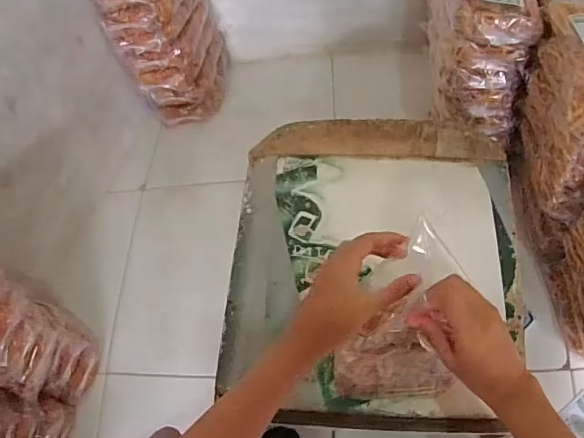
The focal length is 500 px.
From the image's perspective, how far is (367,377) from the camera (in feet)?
1.659

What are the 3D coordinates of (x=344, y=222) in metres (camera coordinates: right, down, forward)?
(0.074, 0.005, 0.701)

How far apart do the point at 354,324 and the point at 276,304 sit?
27.3 cm

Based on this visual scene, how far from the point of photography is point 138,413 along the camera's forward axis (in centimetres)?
77.7

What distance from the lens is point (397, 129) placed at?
708 millimetres

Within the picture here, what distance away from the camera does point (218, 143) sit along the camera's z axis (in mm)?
1102

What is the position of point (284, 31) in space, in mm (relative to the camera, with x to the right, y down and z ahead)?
(-15, -457, 1157)

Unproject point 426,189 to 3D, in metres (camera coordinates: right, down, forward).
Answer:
(0.196, -0.046, 0.716)

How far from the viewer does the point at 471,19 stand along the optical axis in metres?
0.645

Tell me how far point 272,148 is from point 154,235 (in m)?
0.339

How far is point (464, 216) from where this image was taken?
68.2 cm

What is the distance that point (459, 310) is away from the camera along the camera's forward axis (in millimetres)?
367

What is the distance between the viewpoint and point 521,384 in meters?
0.358

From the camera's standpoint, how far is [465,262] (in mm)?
644
